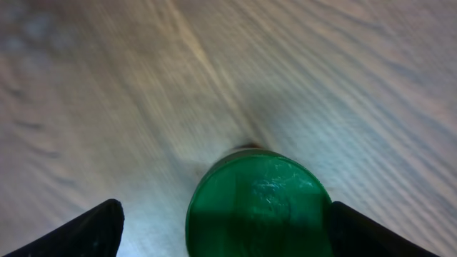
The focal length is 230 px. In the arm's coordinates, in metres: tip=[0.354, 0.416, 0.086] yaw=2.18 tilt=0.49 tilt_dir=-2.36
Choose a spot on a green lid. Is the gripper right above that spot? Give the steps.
Green lid: pixel (260, 202)
Where the gripper would land: (226, 211)
Offset right in the picture ≈ 0.014 m
Offset up in the picture ≈ 0.004 m
Picture right, in the arm's axes = (cos(yaw), sin(yaw)) = (cos(2.18), sin(2.18)) = (-0.572, 0.820)
Picture up, in the arm's axes = (-sin(yaw), cos(yaw)) = (-0.820, -0.572)
Move = offset right · picture right + offset up · picture up = 0.014 · (-0.572, 0.820) + 0.004 · (-0.820, -0.572) = (-0.011, 0.009) m
New position = tip + move = (0.354, 0.416) + (-0.011, 0.009) = (0.343, 0.425) m
Length of the move = √((-0.011)² + 0.009²) = 0.014 m
Lined up (within 0.02 m)? 0.014 < 0.02, so yes
